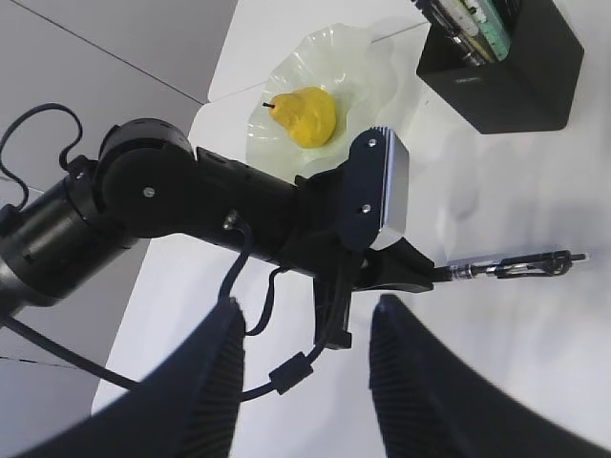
Please tell me the depth of the yellow pear located at (303, 115) as seen from the camera.
54.9 cm
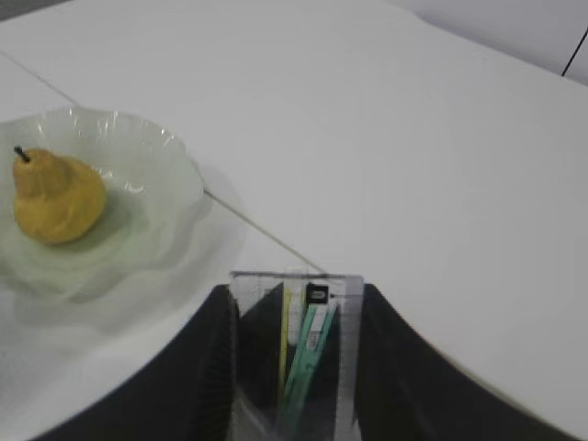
Please tell me the depth of the ruler located at (296, 349) as seen from the camera.
10.8 cm
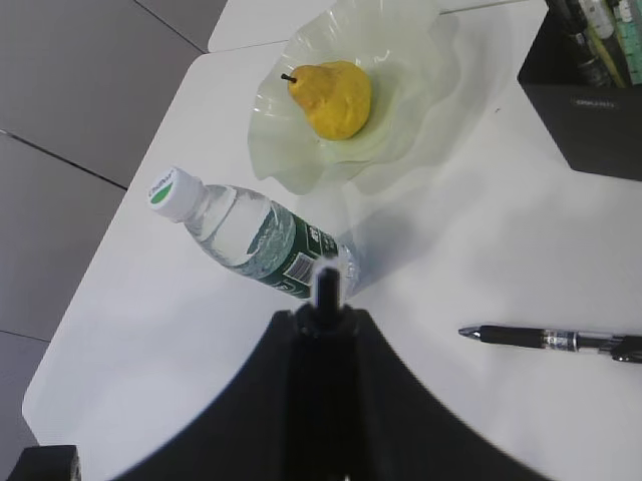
Please tell me the depth of the point at (203, 62) as seen from the camera.
79.6 cm
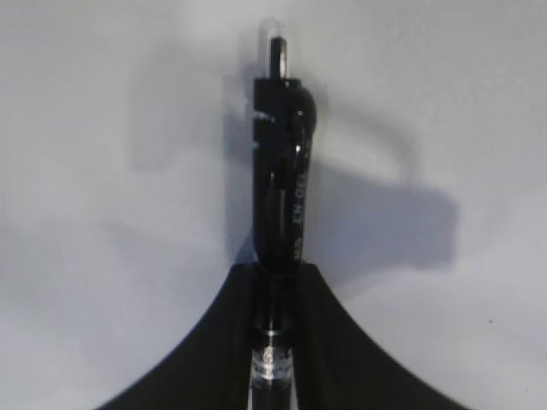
Please tell me the depth of the black pen located at (283, 171) as seen from the camera.
10.0 cm
